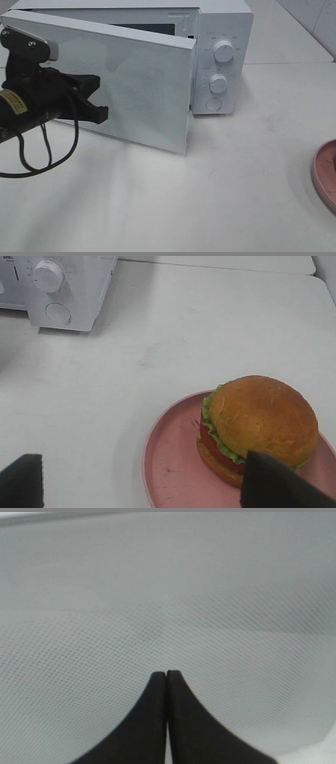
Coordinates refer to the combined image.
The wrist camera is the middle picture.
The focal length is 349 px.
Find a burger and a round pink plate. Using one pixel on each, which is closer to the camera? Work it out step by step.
Burger: at (259, 418), depth ≈ 32.5 cm
Round pink plate: at (175, 496), depth ≈ 37.3 cm
Depths: 32.5 < 37.3
Closer to the camera: burger
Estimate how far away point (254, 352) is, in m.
0.53
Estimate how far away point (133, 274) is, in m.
0.66
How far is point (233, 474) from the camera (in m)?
0.36
